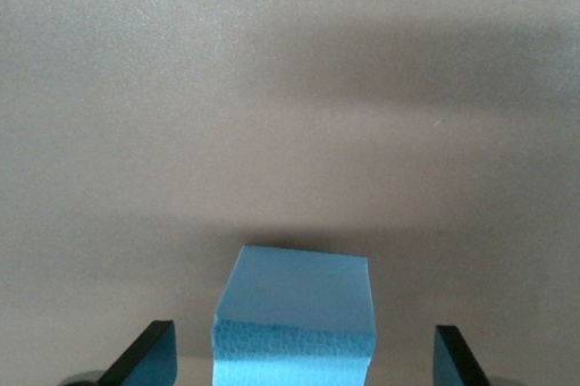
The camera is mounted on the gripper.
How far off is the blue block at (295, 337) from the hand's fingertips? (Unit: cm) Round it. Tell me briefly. My estimate: 2 cm.
